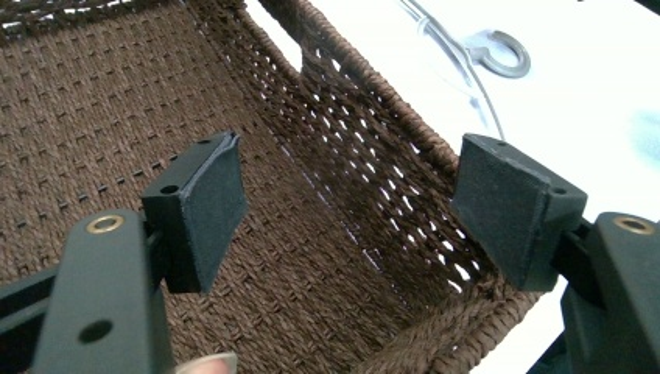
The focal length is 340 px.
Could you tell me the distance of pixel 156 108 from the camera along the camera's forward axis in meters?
0.26

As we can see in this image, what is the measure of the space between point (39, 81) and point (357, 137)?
0.842 feet

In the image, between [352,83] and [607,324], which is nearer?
[607,324]

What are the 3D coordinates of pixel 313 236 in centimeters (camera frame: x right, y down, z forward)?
(-1.1, 3.3, 22.9)

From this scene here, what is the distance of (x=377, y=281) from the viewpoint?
220 mm

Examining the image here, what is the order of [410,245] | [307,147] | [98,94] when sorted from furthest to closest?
[98,94] → [307,147] → [410,245]

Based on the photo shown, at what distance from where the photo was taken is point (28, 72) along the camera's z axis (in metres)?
0.26

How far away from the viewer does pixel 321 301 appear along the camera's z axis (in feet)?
0.68

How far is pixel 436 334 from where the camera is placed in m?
0.12

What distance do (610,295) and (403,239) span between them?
120 millimetres

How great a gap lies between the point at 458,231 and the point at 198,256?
103 millimetres

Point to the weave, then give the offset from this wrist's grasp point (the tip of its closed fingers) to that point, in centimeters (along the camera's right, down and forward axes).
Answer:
[94, 100], offset (-18.5, -6.2, 14.8)

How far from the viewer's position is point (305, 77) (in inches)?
7.60

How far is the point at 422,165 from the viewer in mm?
143

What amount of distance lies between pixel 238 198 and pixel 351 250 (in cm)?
13.3

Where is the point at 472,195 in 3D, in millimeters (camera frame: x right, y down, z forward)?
(44, 3, 105)

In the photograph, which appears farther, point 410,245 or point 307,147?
point 307,147

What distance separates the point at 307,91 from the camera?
19.9 centimetres
